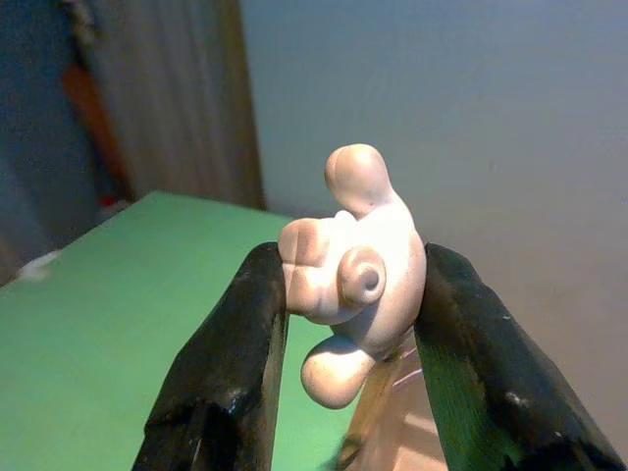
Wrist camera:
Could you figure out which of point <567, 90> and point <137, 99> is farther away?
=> point <137, 99>
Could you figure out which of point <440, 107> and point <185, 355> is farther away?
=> point <440, 107>
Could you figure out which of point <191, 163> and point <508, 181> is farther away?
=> point <191, 163>
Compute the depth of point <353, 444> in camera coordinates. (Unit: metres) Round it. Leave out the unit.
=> 0.36
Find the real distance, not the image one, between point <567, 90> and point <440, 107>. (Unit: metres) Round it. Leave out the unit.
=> 0.12
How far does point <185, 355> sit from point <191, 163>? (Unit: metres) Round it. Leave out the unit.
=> 0.86
